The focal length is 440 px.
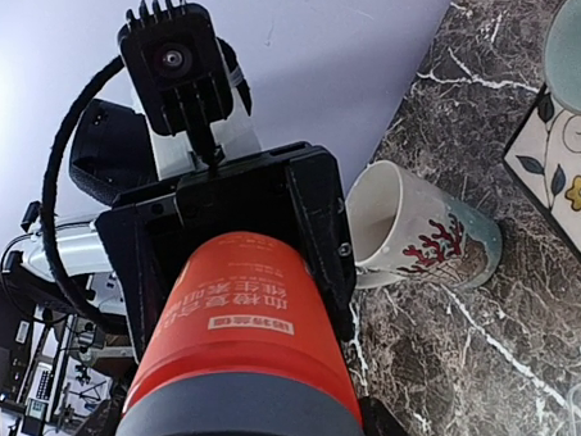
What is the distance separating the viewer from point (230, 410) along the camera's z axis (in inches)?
2.43

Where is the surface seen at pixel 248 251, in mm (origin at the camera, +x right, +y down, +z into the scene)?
(-13, 10, 132)

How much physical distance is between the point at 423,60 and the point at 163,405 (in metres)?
0.635

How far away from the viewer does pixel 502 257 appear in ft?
1.265

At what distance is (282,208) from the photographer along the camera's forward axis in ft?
0.587

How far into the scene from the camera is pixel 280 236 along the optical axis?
18.2 centimetres

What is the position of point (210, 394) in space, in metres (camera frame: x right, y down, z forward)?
(-0.012, 0.028, 0.066)

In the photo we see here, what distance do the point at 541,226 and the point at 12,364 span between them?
4949 millimetres

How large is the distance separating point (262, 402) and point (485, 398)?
0.360 metres

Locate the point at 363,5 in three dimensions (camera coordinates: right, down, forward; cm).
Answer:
(11.5, -31.2, 59.6)

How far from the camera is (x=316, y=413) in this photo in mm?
67

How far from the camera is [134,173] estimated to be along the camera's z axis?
0.822 feet

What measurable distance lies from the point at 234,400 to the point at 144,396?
0.065 feet

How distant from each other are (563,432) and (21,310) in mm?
975

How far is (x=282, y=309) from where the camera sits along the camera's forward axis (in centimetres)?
9.7

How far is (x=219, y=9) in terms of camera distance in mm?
569

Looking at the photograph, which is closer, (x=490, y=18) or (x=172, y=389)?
(x=172, y=389)

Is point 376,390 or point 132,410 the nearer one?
point 132,410

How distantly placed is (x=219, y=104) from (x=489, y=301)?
32.5cm

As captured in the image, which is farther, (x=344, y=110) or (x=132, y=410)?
(x=344, y=110)

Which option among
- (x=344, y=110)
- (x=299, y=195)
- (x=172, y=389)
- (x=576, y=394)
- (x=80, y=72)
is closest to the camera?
(x=172, y=389)

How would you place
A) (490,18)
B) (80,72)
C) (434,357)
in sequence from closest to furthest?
(434,357), (490,18), (80,72)

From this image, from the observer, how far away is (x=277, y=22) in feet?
1.943
